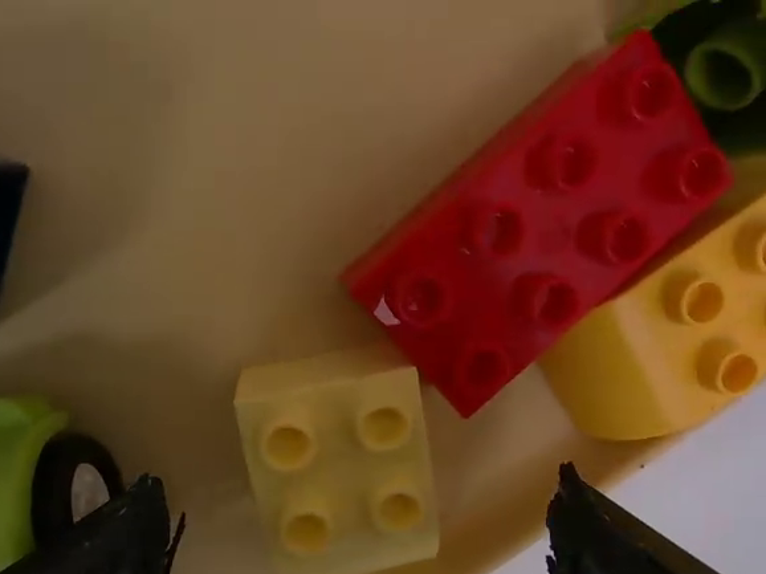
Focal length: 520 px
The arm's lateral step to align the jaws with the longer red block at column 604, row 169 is 4.2 centimeters right.
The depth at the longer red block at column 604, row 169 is 8.6 centimeters.
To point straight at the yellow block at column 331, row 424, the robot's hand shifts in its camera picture up.
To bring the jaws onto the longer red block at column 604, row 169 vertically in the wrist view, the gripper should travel 5.8 centimeters up.
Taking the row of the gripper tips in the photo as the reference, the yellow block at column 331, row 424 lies above it.
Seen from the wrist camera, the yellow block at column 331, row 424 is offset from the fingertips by 0.4 centimeters left.
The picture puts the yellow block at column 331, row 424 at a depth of 9.0 centimeters.
